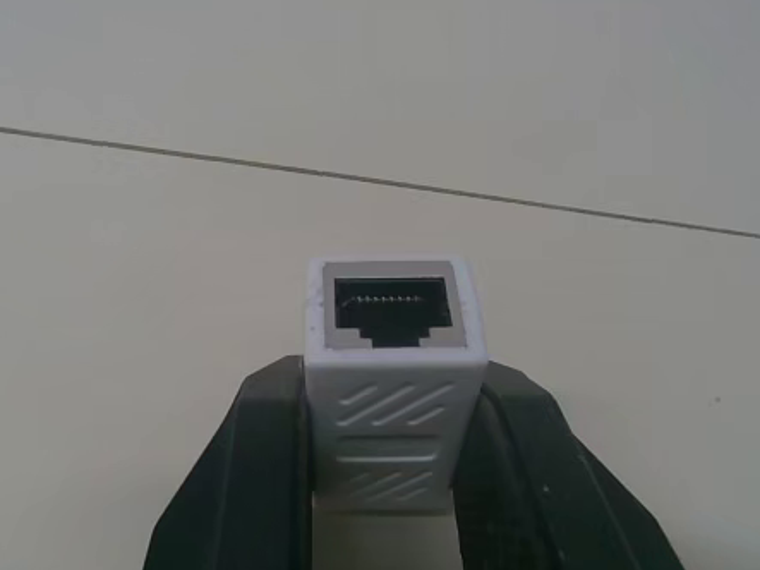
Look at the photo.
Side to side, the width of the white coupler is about 0.020 metres.
